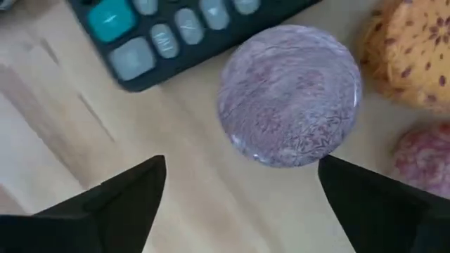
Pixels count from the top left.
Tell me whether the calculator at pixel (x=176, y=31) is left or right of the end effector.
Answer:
Left.
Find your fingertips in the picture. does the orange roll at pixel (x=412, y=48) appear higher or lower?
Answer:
Higher.
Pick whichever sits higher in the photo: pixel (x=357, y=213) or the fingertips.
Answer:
The fingertips.
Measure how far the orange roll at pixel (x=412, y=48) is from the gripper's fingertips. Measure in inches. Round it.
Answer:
3 in.
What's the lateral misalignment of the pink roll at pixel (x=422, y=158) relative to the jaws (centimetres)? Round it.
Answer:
Right: 9 cm.
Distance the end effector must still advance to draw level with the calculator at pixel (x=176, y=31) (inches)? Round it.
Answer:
1 in.
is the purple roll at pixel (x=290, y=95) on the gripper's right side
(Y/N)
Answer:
Y.
